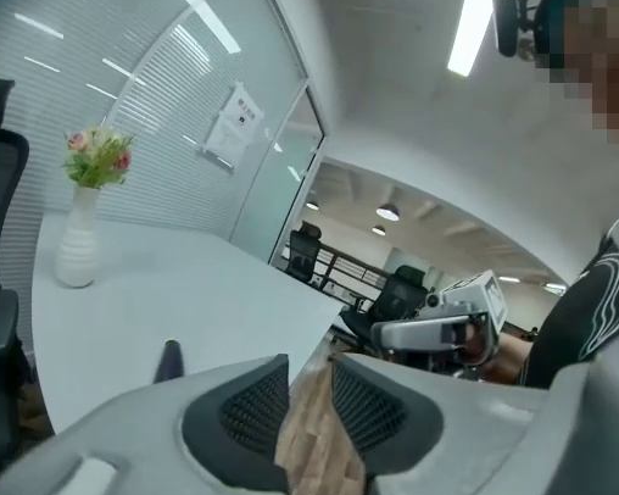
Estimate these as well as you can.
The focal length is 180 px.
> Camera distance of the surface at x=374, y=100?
2.38 meters
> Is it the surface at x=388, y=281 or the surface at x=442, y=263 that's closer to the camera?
The surface at x=388, y=281
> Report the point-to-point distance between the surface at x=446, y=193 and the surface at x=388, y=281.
1.45 meters
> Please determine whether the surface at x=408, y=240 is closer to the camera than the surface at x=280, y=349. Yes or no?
No
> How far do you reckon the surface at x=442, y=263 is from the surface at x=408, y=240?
1.07 meters
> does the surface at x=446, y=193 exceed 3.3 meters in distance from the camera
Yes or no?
No
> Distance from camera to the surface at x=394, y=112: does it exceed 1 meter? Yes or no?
Yes
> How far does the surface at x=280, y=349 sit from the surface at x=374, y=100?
3.39 meters
